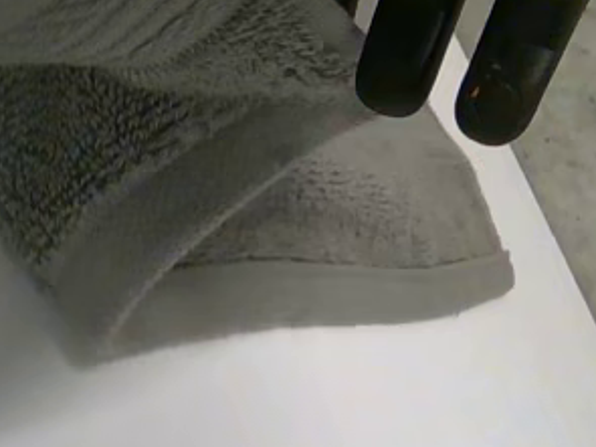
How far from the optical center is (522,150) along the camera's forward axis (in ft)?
1.945

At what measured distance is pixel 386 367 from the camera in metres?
0.286

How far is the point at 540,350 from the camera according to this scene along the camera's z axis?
0.431 m

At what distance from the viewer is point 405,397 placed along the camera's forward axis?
29.0 centimetres

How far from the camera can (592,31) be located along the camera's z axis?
0.564 metres

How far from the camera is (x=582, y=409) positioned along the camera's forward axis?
0.452 metres

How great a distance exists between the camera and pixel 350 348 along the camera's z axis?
0.886 feet

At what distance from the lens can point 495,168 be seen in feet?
1.676

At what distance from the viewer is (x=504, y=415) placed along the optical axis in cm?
35.7
